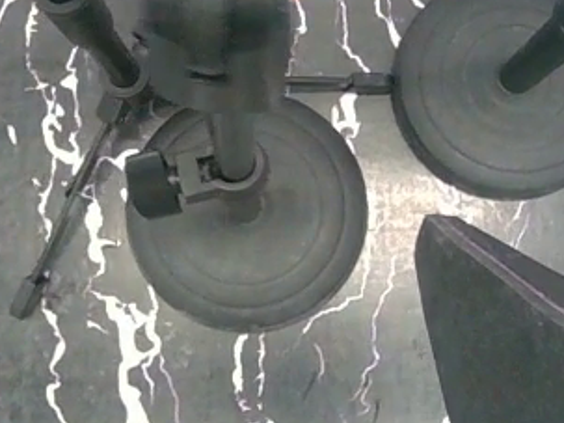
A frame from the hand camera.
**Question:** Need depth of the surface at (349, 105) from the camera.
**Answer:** Approximately 0.402m.

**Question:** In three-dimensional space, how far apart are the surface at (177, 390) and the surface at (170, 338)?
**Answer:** Approximately 0.024m.

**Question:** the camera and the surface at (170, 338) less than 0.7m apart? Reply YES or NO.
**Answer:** YES.

